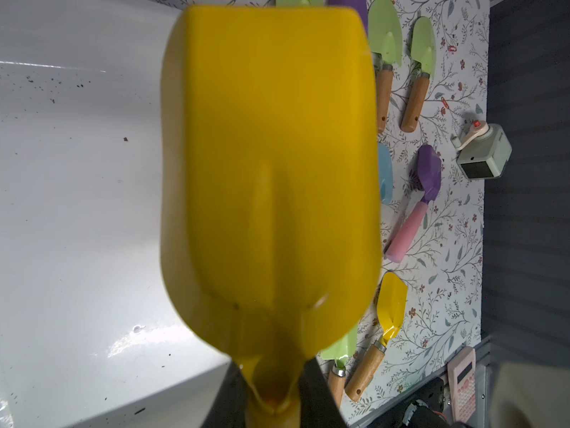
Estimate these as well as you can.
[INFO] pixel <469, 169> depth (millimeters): 485
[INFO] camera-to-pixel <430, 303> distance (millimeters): 479
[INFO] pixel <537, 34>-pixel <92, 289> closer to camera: pixel <92, 289>
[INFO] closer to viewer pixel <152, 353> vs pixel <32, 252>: pixel <32, 252>
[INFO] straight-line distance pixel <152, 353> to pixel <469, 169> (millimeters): 587
